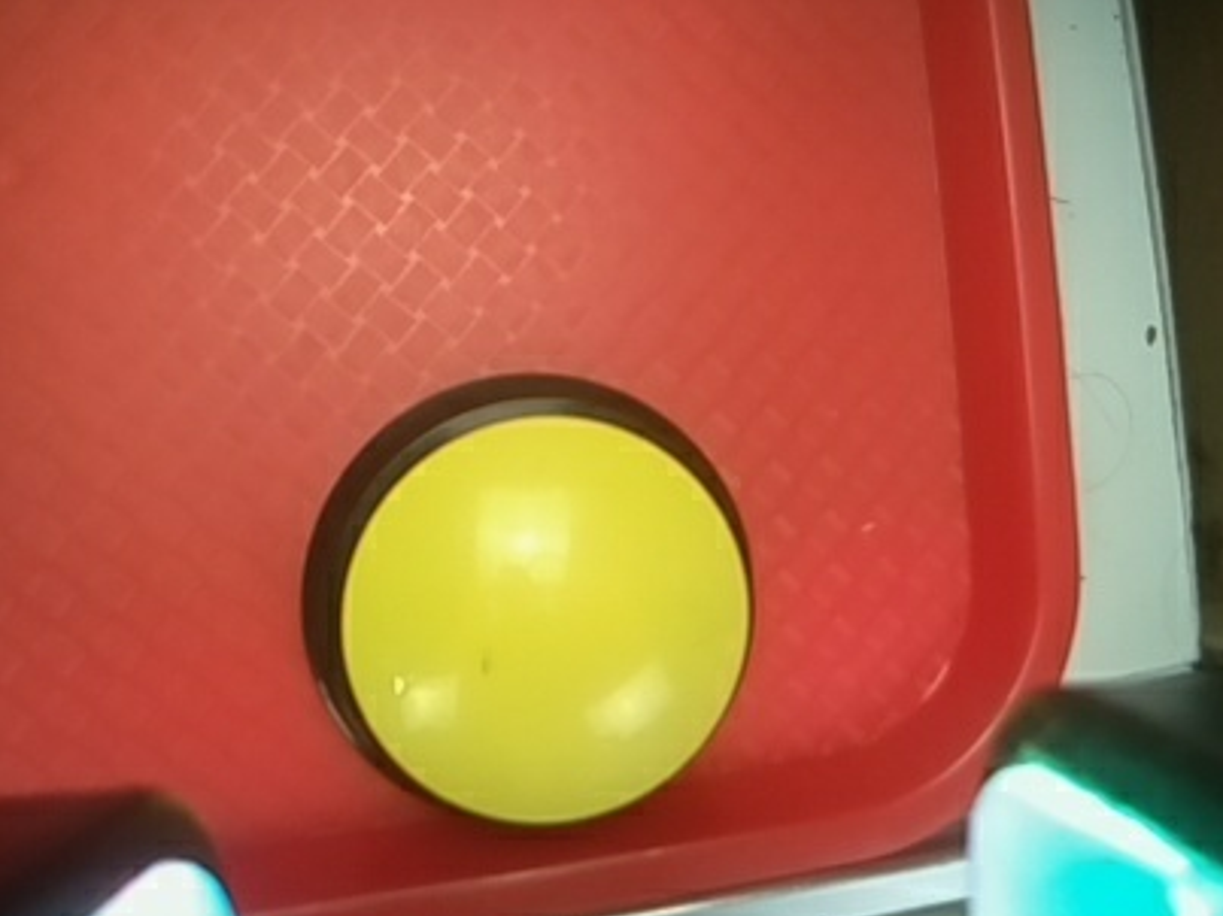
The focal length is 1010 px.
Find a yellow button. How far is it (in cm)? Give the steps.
Pixel: (541, 614)
Endpoints: (528, 377), (528, 826)
Apparent size = 826 - 377 = 449 px
Real size ≈ 7.7 cm
Depth = focal length · real size / apparent size = 1010 · 7.7 / 449 = 17.3 cm
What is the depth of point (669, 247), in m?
0.202
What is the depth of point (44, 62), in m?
0.177
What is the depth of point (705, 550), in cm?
17.1
